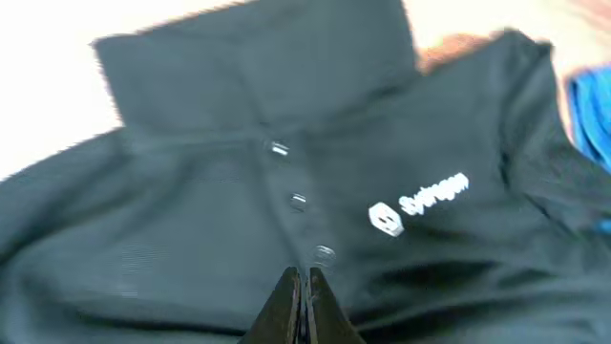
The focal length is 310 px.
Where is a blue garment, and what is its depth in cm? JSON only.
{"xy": [590, 84], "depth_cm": 30.1}
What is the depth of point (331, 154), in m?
0.21
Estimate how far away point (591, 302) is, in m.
0.27
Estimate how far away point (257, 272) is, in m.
0.19
